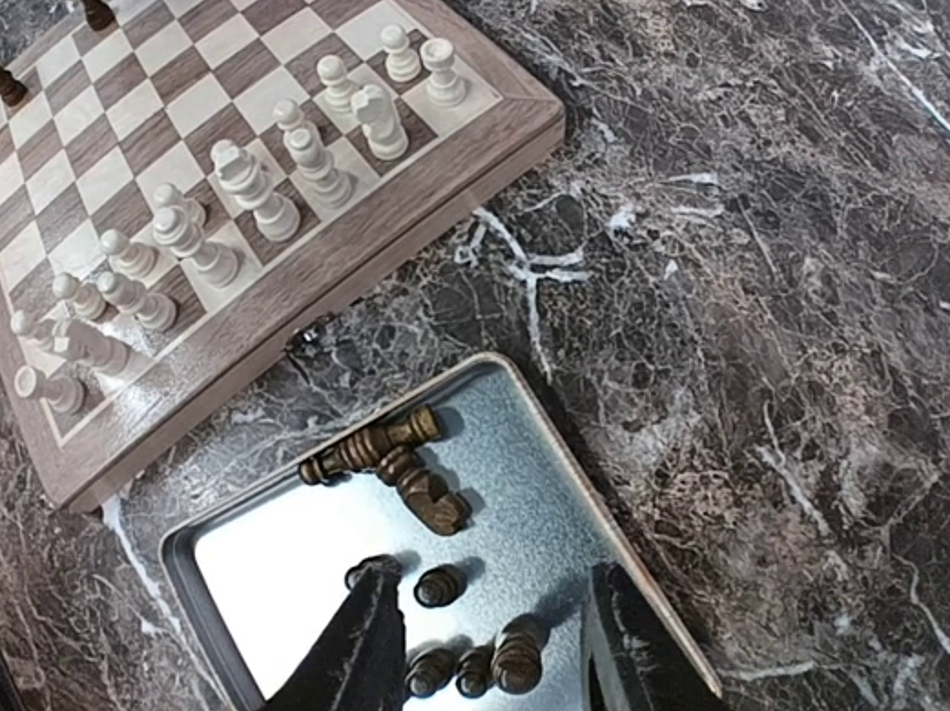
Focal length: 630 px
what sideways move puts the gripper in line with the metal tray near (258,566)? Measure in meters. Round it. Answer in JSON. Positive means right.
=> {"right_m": -0.10}
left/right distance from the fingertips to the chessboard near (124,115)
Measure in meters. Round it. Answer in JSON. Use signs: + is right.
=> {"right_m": -0.19}
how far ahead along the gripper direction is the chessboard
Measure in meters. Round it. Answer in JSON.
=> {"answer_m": 0.23}
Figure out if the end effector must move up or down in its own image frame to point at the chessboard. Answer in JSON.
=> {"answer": "up"}
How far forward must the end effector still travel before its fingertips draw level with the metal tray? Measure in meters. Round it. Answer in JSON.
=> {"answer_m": 0.09}
